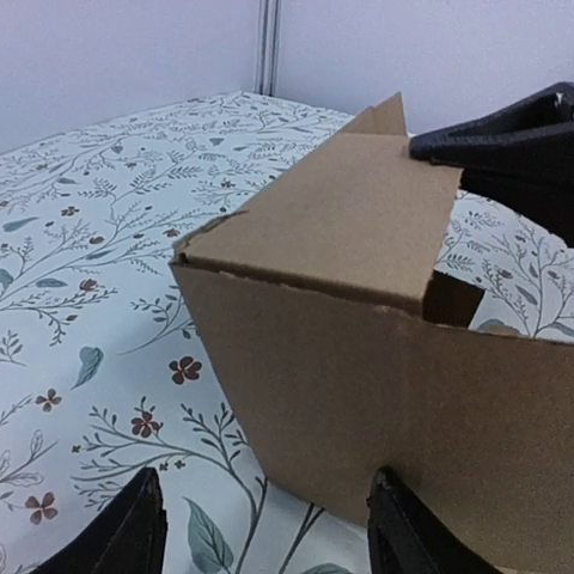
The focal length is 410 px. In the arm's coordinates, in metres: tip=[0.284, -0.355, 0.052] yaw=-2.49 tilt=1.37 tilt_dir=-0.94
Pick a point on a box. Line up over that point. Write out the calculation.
Box: pixel (353, 370)
Where the gripper would land: (256, 548)
Error right in the image ~ 0.016 m
Error up in the image ~ 0.013 m
Image right, in the arm's axes = (cos(yaw), sin(yaw)) = (cos(-2.49), sin(-2.49)) = (-0.795, -0.606)
Image up, in the arm's axes = (-sin(yaw), cos(yaw)) = (0.606, -0.795)
Move = error right * image right + error up * image up = 0.016 * (-0.795, -0.606) + 0.013 * (0.606, -0.795) = (-0.005, -0.020) m
New position = tip + move = (0.284, -0.355) + (-0.005, -0.020) = (0.279, -0.375) m
Length of the move = sqrt((-0.005)**2 + (-0.020)**2) = 0.021 m
Lined up to begin with (within 0.02 m)? 0.021 >= 0.02, so no
